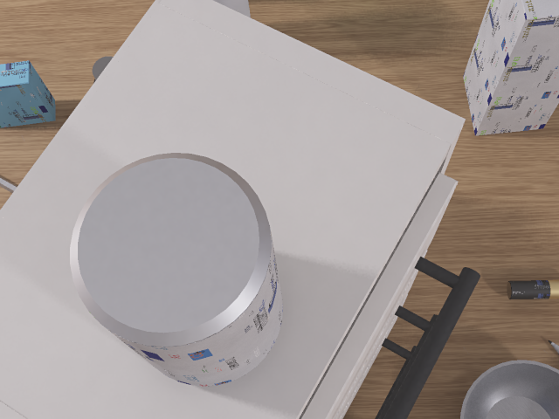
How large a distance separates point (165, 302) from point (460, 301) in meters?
0.225

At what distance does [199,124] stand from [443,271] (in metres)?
0.164

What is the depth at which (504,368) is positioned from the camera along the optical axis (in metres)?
0.709

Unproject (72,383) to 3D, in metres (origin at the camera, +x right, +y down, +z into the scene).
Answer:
(-0.100, 0.084, 0.369)

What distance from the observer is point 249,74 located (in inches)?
16.70

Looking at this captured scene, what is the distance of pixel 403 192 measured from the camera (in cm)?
39.6

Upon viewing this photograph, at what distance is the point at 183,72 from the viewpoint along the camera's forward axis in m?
0.427

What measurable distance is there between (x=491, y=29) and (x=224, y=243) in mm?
533

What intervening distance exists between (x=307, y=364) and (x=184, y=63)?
0.180 meters

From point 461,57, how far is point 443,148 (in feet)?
1.618

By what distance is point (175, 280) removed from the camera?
0.887ft

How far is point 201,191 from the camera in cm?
28.2

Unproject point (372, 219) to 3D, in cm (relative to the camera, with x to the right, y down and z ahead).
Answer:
(4.7, 0.5, 39.1)

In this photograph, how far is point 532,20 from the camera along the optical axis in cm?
62.9

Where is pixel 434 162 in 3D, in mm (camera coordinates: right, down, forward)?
(80, -24, 401)

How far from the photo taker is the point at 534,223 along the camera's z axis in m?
0.790

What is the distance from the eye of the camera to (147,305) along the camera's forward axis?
268mm
